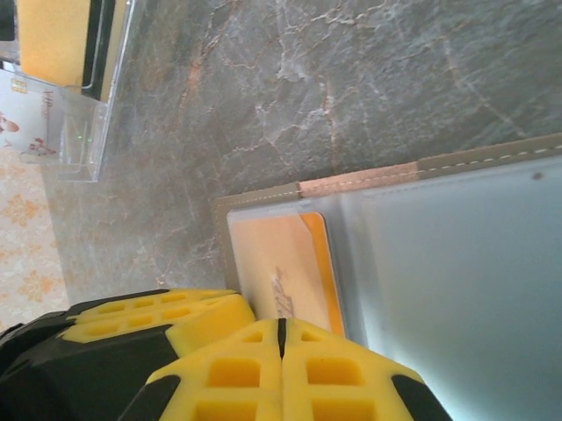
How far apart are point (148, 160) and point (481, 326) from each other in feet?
0.666

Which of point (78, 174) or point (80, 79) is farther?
point (78, 174)

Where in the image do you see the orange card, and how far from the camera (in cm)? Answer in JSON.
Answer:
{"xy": [281, 272], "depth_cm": 12.8}

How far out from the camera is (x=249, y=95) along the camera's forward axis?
135 millimetres

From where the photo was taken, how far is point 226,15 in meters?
0.138

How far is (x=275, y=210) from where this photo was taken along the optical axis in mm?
129

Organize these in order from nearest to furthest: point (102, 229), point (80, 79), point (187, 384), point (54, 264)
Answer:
point (187, 384) → point (80, 79) → point (102, 229) → point (54, 264)

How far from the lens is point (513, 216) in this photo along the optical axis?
7.4 centimetres

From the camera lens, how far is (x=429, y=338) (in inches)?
3.46

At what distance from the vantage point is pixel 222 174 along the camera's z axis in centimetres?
16.0

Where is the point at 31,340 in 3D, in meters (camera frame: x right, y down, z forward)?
(-0.089, 0.047, 0.119)

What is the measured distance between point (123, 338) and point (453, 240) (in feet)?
0.321

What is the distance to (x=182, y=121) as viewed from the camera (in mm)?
180

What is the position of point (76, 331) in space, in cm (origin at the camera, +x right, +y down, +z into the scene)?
(-7.0, 4.2, 11.4)

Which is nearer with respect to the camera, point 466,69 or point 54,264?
point 466,69

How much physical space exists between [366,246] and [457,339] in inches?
1.27

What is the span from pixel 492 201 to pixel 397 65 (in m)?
0.042

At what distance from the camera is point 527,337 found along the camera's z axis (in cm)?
7.4
